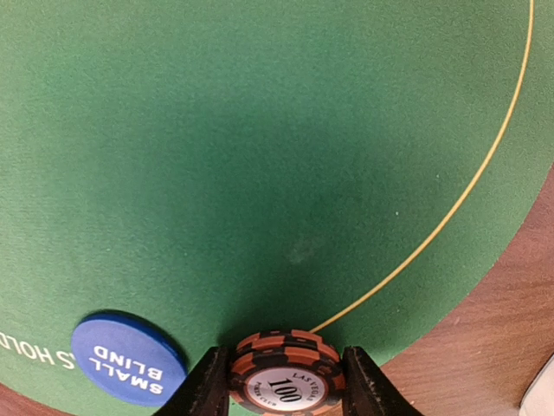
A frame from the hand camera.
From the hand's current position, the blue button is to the left.
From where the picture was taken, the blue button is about 87 millimeters away.
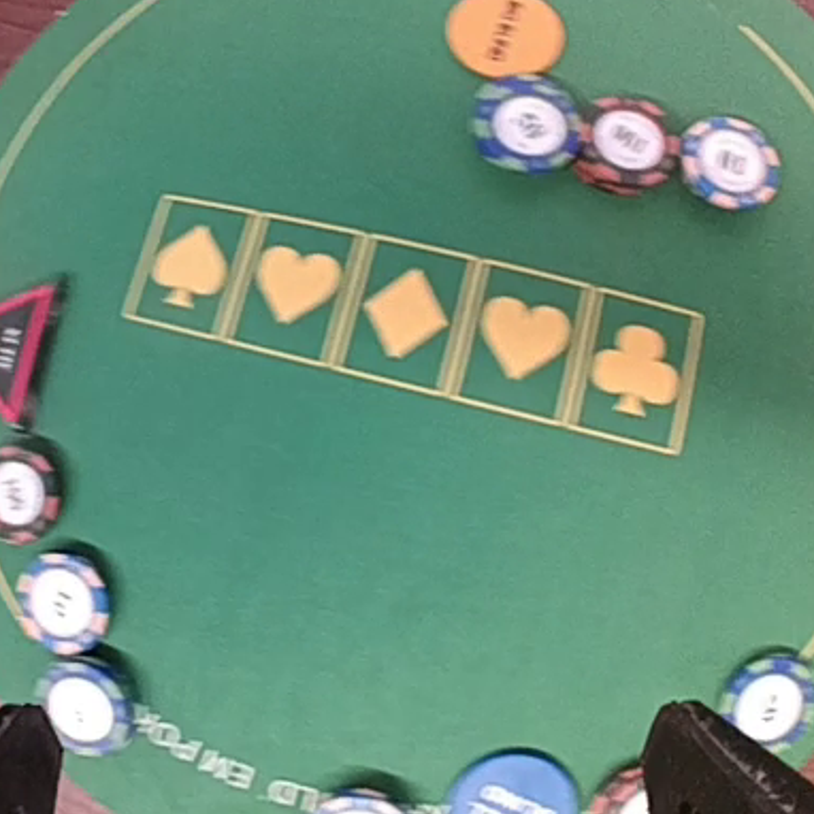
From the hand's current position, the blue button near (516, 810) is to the right.
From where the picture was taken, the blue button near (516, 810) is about 231 millimeters away.
